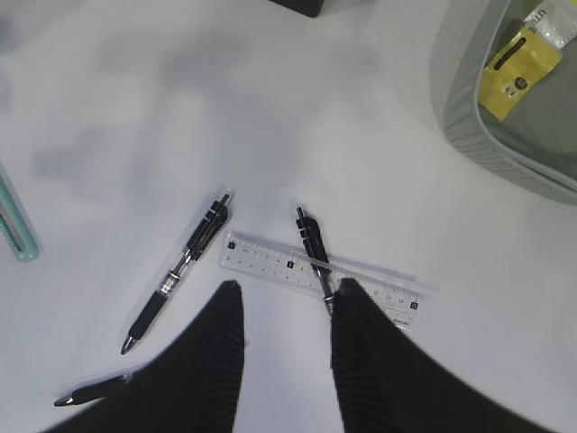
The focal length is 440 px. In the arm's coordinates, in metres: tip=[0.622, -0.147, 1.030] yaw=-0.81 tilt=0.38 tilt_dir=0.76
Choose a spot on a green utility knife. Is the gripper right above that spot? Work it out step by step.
Green utility knife: at (14, 227)
Spot straight below the gripper: (280, 216)
Offset right in the image ≈ -0.208 m
Offset up in the image ≈ -0.008 m
Image right, in the arm's axes = (cos(yaw), sin(yaw)) = (cos(-0.81), sin(-0.81)) = (0.689, -0.724)
Image up, in the arm's axes = (-sin(yaw), cos(yaw)) = (0.724, 0.689)
Move = offset right × image right + offset up × image up = -0.208 × (0.689, -0.724) + (-0.008) × (0.724, 0.689) = (-0.149, 0.145) m
Goal = tip + move = (0.622, -0.147) + (-0.149, 0.145) = (0.473, -0.002) m
Length of the move = √((-0.149)² + 0.145²) = 0.208 m
Lined up (within 0.02 m)? 0.208 ≥ 0.02, so no
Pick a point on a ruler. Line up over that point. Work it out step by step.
Ruler: at (267, 261)
Spot straight below the gripper: (280, 216)
Offset right in the image ≈ -0.010 m
Offset up in the image ≈ -0.036 m
Image right, in the arm's axes = (cos(yaw), sin(yaw)) = (cos(-0.81), sin(-0.81)) = (0.689, -0.724)
Image up, in the arm's axes = (-sin(yaw), cos(yaw)) = (0.724, 0.689)
Move = offset right × image right + offset up × image up = -0.010 × (0.689, -0.724) + (-0.036) × (0.724, 0.689) = (-0.033, -0.018) m
Goal = tip + move = (0.622, -0.147) + (-0.033, -0.018) = (0.589, -0.165) m
Length of the move = √((-0.033)² + (-0.018)²) = 0.038 m
Lined up before the move (within 0.02 m)? 0.038 ≥ 0.02, so no
